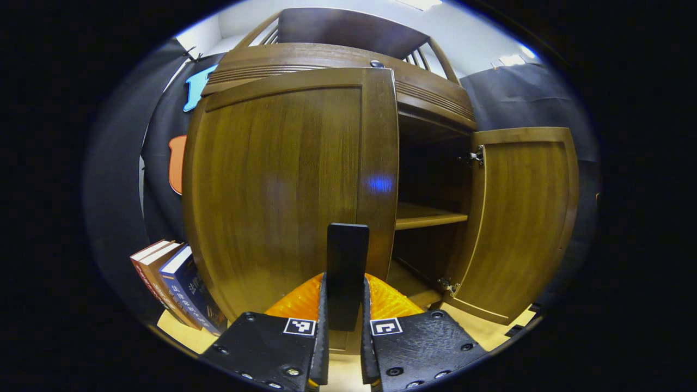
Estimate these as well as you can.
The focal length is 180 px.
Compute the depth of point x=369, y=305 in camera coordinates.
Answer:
~85mm
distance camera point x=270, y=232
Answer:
~161mm
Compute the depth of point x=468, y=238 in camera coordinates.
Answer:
~332mm
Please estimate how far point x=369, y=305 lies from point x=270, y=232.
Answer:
~122mm
